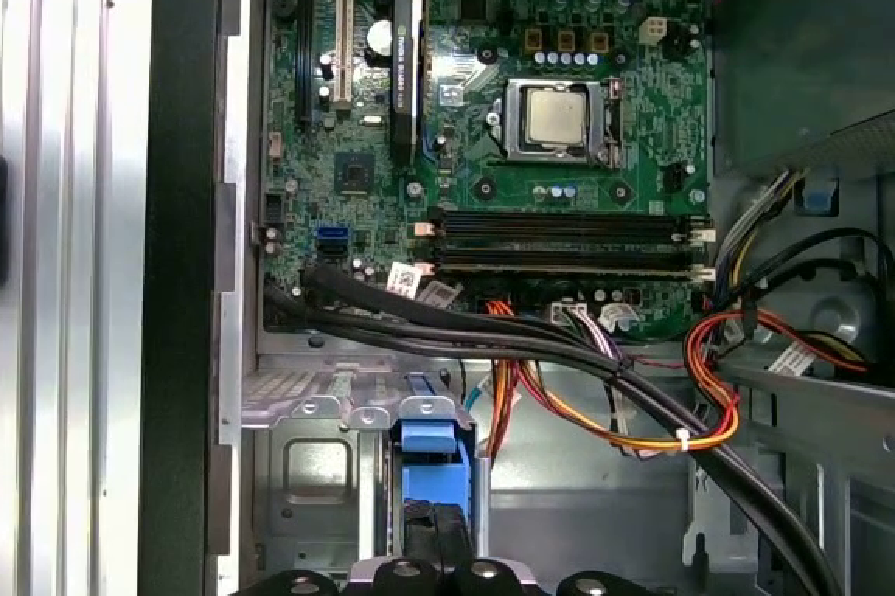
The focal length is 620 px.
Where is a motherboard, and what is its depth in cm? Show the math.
Location: (488, 75)
Edges: (265, 109), (708, 124)
Span in the image = sqrt((708 - 265)^2 + (124 - 109)^2) = 443 px
Real span: about 24.5 cm
Depth = focal length * real span / span in the image = 620 * 24.5 / 443 = 34.3 cm
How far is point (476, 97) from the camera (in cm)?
33.5
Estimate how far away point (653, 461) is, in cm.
35.0
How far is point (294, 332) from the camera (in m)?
0.332
